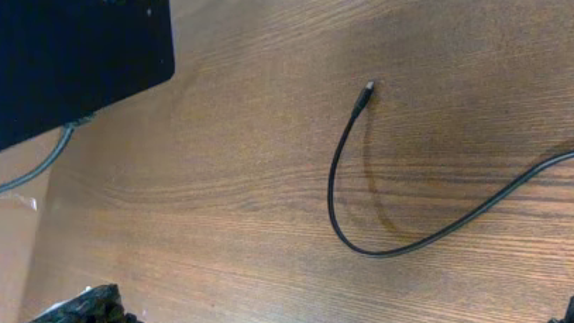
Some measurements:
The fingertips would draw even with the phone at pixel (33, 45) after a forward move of 136 mm.
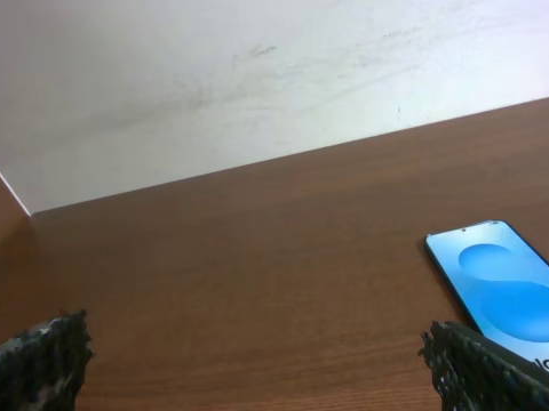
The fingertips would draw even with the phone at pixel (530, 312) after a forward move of 131 mm.
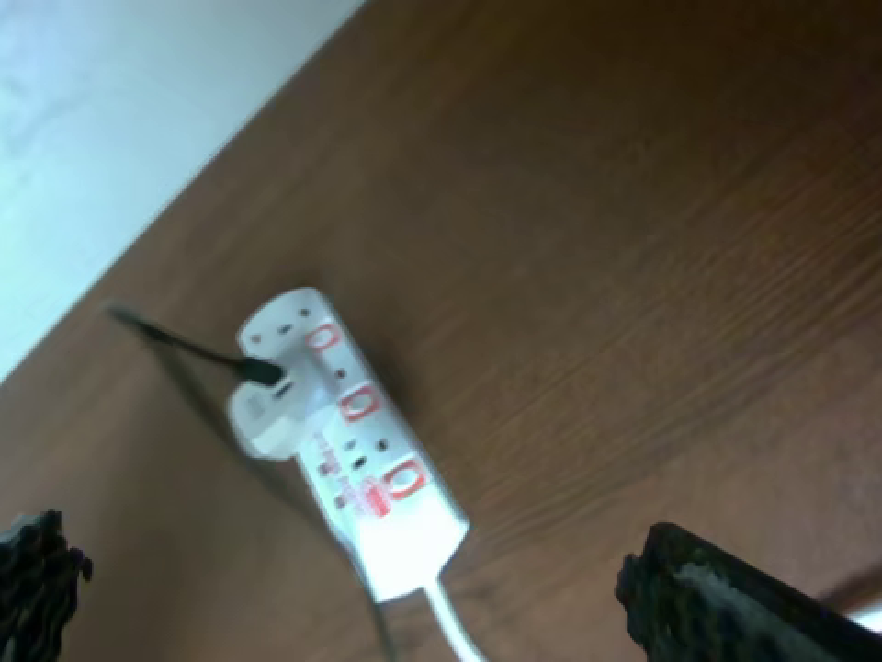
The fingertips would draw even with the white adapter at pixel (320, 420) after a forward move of 233 mm.
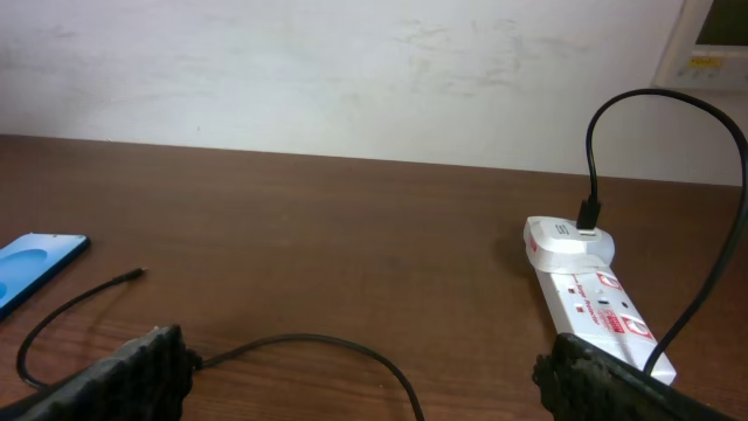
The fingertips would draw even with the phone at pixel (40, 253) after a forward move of 251 mm.
